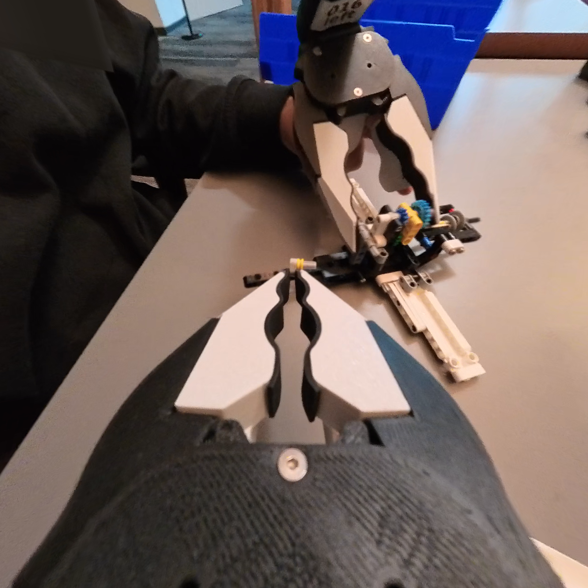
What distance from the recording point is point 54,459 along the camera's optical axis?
16.8 cm

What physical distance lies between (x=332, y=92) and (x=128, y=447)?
9.29 inches

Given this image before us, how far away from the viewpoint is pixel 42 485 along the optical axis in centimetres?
16.1

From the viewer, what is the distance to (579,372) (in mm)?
177

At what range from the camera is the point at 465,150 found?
0.32 meters

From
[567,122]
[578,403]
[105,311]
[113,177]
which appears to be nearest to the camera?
[578,403]

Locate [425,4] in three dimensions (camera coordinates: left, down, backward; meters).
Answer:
(-0.205, -0.451, -0.384)

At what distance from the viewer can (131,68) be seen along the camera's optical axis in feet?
0.96

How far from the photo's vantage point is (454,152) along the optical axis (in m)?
0.32

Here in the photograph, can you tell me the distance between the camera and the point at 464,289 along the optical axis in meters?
0.22

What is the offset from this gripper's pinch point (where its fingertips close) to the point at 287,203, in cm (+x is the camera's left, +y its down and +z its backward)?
(0.8, -9.2, -13.6)

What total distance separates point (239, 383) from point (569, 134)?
1.681 feet

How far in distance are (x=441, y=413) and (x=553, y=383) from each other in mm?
187

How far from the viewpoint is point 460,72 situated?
284 millimetres

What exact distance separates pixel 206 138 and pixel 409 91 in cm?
24.4

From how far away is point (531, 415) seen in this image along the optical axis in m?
0.17

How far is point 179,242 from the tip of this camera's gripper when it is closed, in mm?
173

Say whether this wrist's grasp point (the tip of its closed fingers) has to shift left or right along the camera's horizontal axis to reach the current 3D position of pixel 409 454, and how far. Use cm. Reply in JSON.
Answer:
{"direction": "right", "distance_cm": 2.6}

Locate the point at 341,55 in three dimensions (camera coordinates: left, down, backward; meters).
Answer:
(-0.035, -0.179, -0.185)

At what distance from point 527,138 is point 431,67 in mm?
161

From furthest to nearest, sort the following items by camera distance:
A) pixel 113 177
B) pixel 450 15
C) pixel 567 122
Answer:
pixel 450 15 → pixel 567 122 → pixel 113 177

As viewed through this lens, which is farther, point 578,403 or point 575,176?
point 575,176

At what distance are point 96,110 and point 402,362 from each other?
355mm

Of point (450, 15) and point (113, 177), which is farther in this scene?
point (450, 15)

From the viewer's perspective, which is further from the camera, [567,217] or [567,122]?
[567,122]

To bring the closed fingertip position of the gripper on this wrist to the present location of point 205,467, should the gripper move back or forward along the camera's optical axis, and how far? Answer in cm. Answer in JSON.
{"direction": "back", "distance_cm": 10.3}

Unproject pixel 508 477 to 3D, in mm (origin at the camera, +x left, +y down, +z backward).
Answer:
(-130, 111, -150)
